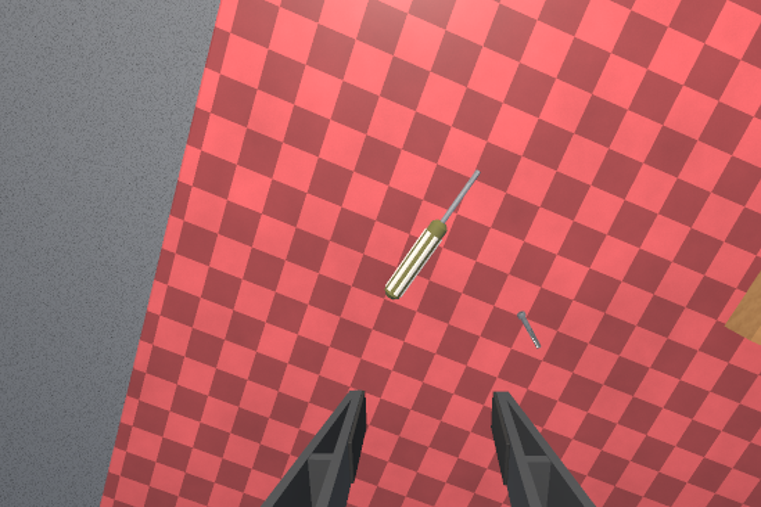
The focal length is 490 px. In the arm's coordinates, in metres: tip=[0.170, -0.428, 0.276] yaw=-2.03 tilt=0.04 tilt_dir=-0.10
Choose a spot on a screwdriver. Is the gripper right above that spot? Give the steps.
Screwdriver: at (423, 250)
Where the gripper would land: (434, 250)
Error right in the image ≈ -0.008 m
Error up in the image ≈ 0.000 m
Image right, in the arm's axes = (cos(yaw), sin(yaw)) = (cos(-2.03), sin(-2.03)) = (-0.443, -0.896)
Image up, in the arm's axes = (-sin(yaw), cos(yaw)) = (0.896, -0.443)
Move = error right × image right + error up × image up = -0.008 × (-0.443, -0.896) + 0.000 × (0.896, -0.443) = (0.004, 0.007) m
Target = tip + move = (0.170, -0.428) + (0.004, 0.007) = (0.174, -0.421) m
Distance to move = √(0.004² + 0.007²) = 0.008 m
Lined up (within 0.02 m)? 0.008 < 0.02, so yes
